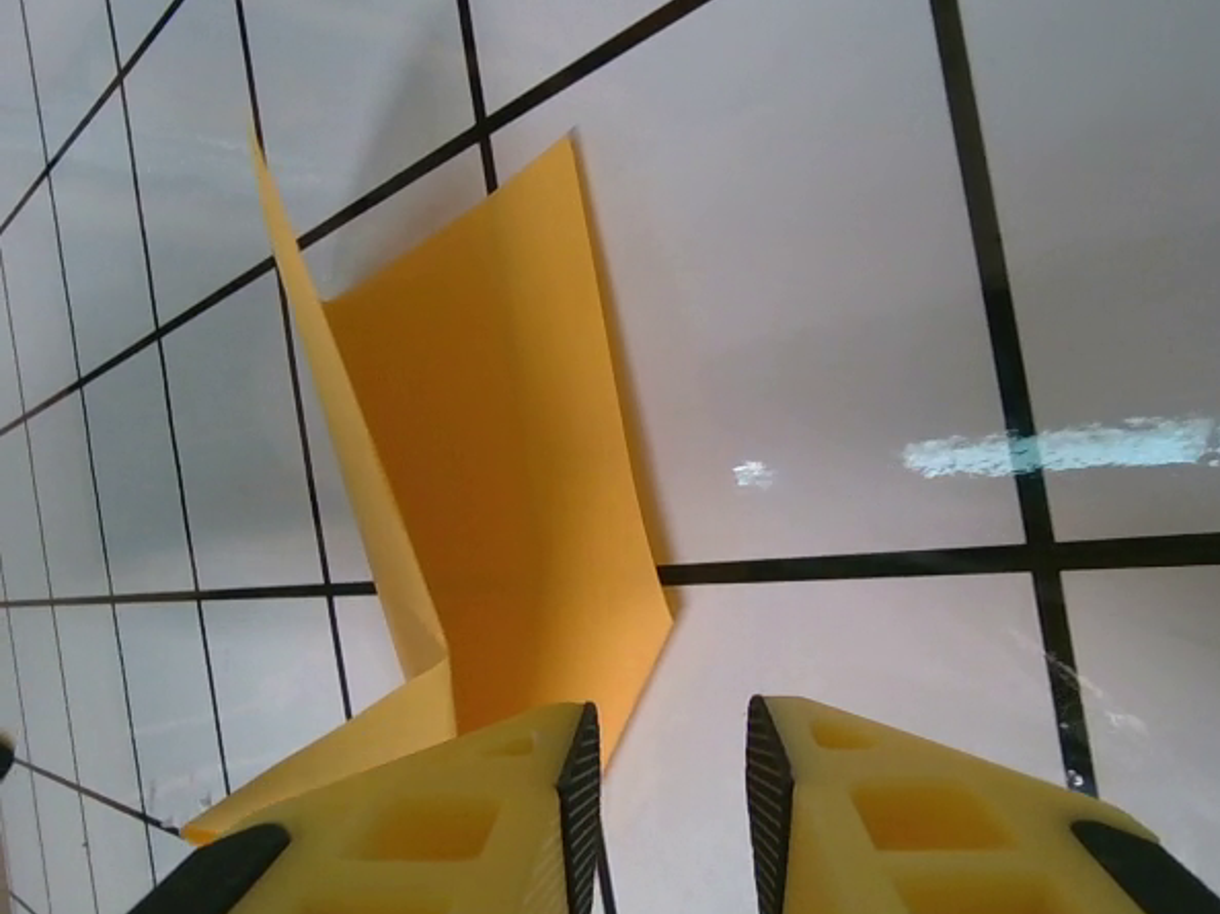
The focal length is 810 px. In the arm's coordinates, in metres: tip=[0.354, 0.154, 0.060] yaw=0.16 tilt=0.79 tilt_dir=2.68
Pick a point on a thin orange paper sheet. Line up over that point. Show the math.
Thin orange paper sheet: pixel (463, 364)
Spot straight below the gripper: (866, 644)
Gap right in the image: about -0.098 m
Gap up in the image: about 0.050 m
Image right, in the arm's axes = (cos(yaw), sin(yaw)) = (cos(0.16), sin(0.16)) = (0.987, 0.159)
Image up, in the arm's axes = (-sin(yaw), cos(yaw)) = (-0.159, 0.987)
Move = gap right * image right + gap up * image up = -0.098 * (0.987, 0.159) + 0.050 * (-0.159, 0.987) = (-0.105, 0.034) m
Target = tip + move = (0.354, 0.154) + (-0.105, 0.034) = (0.249, 0.188) m
Distance to move = sqrt((-0.105)^2 + 0.034^2) = 0.110 m
Lined up already (within 0.02 m)? 0.110 >= 0.02, so no
